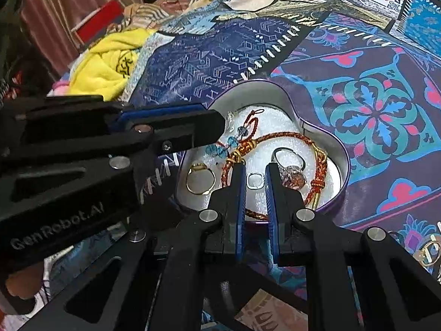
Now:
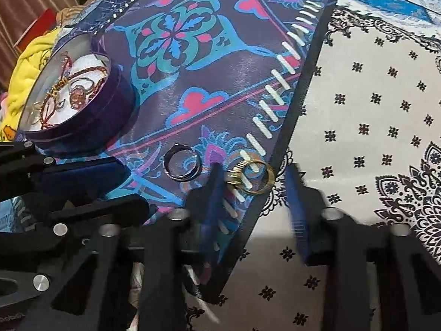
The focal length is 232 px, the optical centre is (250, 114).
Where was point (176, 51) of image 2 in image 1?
[387, 137]
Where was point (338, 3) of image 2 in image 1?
out of view
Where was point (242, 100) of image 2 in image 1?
[440, 195]
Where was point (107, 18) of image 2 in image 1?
[259, 54]
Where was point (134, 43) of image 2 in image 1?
[322, 107]
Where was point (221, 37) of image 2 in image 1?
[426, 134]
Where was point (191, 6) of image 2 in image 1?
[386, 84]
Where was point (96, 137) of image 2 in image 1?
hidden
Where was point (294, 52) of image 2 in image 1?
out of view
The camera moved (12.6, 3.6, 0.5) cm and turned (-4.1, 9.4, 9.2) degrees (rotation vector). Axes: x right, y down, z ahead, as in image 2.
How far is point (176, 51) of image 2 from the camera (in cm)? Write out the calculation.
Same point in image 1: (387, 137)
Lens distortion: too large to triangulate
Depth ≈ 15.6 cm
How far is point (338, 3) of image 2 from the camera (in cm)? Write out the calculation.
Same point in image 1: out of view, so can't triangulate
Depth ≈ 16.3 cm
